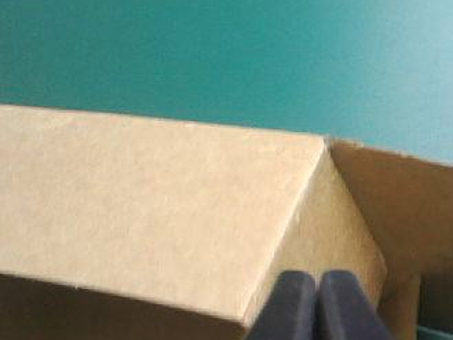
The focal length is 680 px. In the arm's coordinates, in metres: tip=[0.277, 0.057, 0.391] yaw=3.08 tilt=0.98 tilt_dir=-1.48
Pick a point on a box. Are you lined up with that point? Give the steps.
Box: pixel (120, 310)
Going straight down, the gripper lands: below the picture
Gap right in the picture ≈ -0.198 m
Gap up in the picture ≈ 0.124 m
Picture right, in the arm's axes = (cos(yaw), sin(yaw)) = (cos(3.08), sin(3.08)) = (-0.998, 0.062)
Picture up, in the arm's axes = (-sin(yaw), cos(yaw)) = (-0.062, -0.998)
Move = gap right · picture right + gap up · picture up = -0.198 · (-0.998, 0.062) + 0.124 · (-0.062, -0.998) = (0.190, -0.136) m
Target = tip + move = (0.277, 0.057) + (0.190, -0.136) = (0.467, -0.079) m
Distance to move = √(0.190² + (-0.136)²) = 0.234 m
Lined up (within 0.02 m)? 0.234 ≥ 0.02, so no
